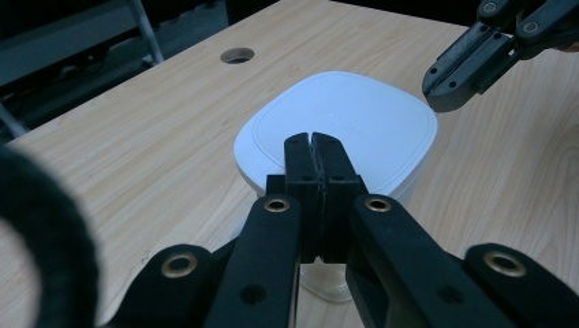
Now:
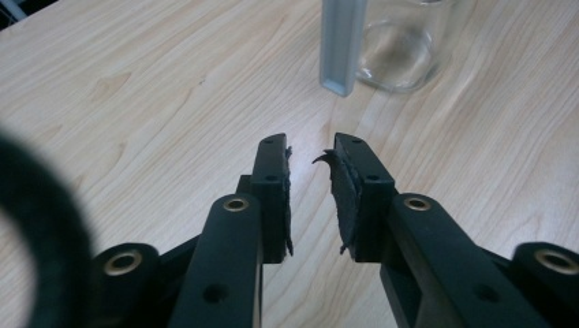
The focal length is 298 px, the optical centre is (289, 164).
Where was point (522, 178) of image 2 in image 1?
out of view
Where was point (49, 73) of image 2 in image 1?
out of view
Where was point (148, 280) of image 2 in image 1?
on the gripper
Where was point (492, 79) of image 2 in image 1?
hidden
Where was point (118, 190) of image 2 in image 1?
out of view
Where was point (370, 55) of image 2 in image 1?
hidden
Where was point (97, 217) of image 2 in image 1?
out of view
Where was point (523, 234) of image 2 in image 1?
out of view
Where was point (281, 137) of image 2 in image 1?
on the gripper
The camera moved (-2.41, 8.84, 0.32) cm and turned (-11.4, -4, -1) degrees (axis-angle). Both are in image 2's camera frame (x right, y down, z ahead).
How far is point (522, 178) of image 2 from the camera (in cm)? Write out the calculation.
Match in image 1: out of view, so can't triangulate
Depth by eye: about 16.5 cm
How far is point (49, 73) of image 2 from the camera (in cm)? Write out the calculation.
Match in image 1: out of view, so can't triangulate
Depth by eye: about 26.2 cm
